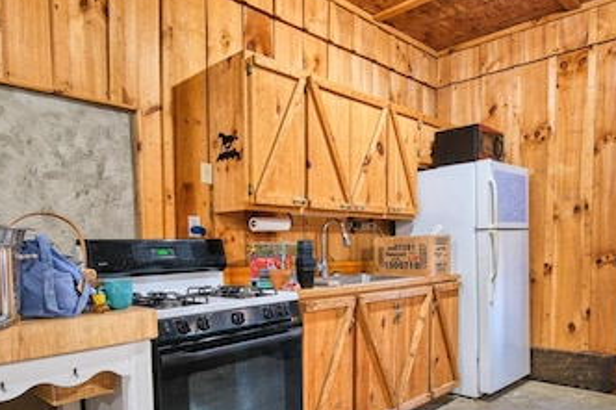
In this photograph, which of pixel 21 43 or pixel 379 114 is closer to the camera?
pixel 21 43

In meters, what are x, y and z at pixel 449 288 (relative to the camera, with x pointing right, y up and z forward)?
(1.08, -0.67, 3.66)

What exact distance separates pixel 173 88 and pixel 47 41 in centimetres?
70

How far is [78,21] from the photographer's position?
2457mm

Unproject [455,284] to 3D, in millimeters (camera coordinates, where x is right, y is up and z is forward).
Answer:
(1136, -650, 3723)

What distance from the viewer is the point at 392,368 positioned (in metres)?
3.02

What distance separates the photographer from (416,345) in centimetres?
324

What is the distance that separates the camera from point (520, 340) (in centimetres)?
404

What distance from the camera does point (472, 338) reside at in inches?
145

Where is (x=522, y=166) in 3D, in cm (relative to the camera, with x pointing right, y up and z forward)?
(190, 30, 451)

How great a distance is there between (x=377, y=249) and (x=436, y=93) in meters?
2.05

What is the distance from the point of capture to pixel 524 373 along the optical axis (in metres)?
4.10

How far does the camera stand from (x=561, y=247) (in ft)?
13.9

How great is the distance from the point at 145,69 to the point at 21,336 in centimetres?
176

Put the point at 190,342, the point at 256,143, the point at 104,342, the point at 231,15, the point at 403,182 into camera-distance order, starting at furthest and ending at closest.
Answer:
the point at 403,182, the point at 231,15, the point at 256,143, the point at 190,342, the point at 104,342

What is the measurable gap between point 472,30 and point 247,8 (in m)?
2.34

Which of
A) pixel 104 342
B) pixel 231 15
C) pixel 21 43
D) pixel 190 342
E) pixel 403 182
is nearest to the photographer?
pixel 104 342

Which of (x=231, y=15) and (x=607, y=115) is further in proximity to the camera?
(x=607, y=115)

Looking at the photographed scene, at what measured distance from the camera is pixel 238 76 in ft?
8.82

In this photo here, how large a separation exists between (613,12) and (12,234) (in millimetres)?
4579

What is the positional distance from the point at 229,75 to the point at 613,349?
3.65 metres

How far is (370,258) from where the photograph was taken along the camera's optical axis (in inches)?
160

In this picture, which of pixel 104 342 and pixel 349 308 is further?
pixel 349 308
